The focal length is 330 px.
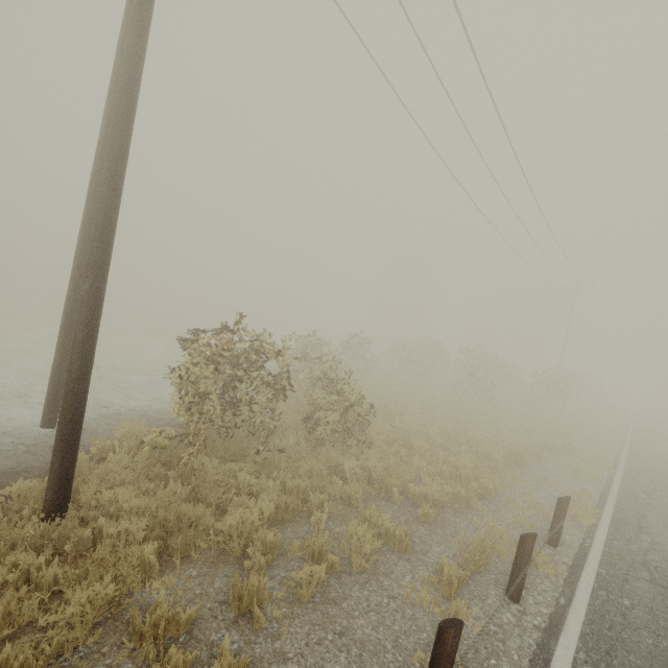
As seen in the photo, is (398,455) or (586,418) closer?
(398,455)

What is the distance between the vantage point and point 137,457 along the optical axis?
228 inches

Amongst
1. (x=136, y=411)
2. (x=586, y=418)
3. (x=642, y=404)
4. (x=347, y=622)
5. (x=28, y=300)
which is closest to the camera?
(x=347, y=622)

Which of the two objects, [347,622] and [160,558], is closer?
[347,622]

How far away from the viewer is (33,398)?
8.95 m

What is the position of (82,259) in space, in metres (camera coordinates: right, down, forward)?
(-4.74, -1.41, 6.31)

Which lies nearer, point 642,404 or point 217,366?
point 217,366

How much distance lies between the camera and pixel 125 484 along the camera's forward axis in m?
5.48

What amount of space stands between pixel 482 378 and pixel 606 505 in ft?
40.5

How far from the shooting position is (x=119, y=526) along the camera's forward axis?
4.40 metres

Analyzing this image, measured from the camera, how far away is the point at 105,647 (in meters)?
3.17

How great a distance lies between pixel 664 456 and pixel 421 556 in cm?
1895

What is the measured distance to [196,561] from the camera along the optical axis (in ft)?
14.7

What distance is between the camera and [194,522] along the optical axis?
4742 mm

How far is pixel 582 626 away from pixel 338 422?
5850mm

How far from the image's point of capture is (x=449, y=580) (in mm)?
4797

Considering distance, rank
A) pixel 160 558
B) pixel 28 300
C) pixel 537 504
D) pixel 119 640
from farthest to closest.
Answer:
pixel 28 300, pixel 537 504, pixel 160 558, pixel 119 640

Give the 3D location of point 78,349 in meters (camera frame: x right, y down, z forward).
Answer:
(-3.40, 0.20, 4.45)

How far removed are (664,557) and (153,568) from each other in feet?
30.7
